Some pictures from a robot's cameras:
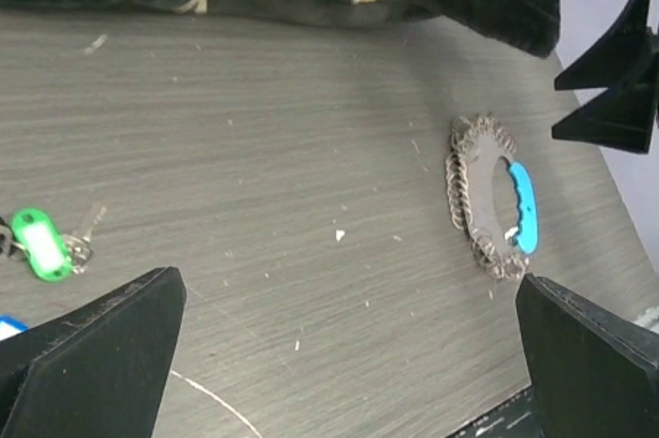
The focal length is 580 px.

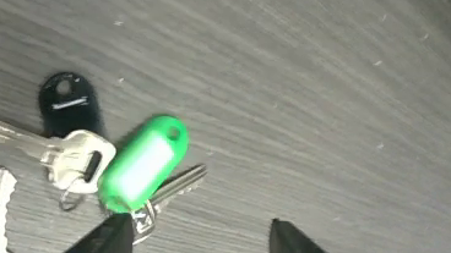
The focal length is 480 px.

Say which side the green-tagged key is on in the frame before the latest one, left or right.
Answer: left
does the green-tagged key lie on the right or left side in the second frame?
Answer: left
